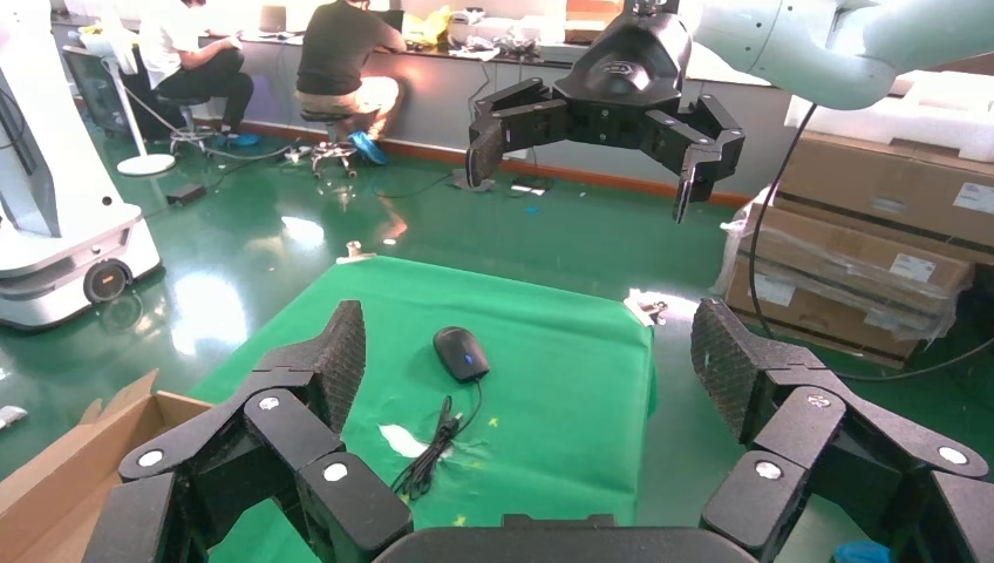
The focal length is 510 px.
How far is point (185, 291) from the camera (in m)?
2.009
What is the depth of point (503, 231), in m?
2.558
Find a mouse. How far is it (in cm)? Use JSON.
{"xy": [462, 354], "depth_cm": 74.3}
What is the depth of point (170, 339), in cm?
176.3
